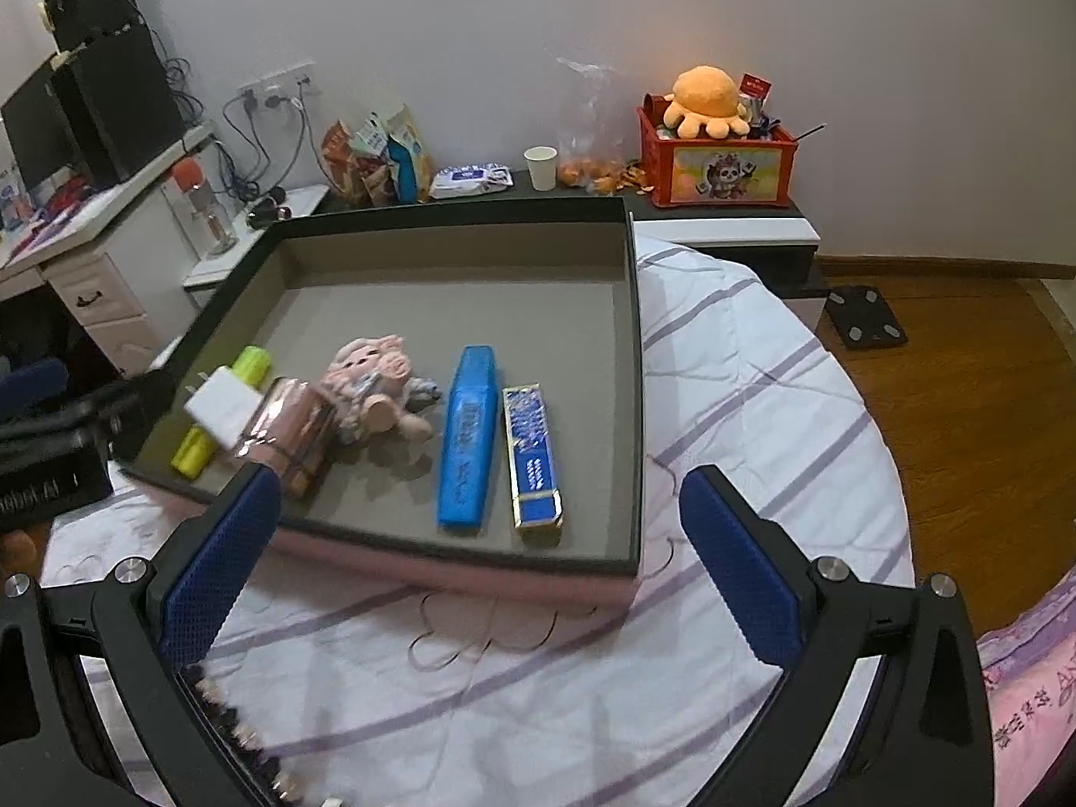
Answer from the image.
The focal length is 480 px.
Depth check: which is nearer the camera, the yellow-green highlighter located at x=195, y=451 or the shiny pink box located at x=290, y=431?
The shiny pink box, it seems.

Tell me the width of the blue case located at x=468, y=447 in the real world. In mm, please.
25 mm or so.

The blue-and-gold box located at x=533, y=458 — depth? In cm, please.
Around 21.8 cm.

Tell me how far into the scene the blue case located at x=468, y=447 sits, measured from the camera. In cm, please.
The depth is 23.0 cm.

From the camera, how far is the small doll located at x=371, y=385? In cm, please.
Estimated at 22.9 cm.

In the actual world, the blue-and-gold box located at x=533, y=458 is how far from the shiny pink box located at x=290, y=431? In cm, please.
I'd say 12.2 cm.

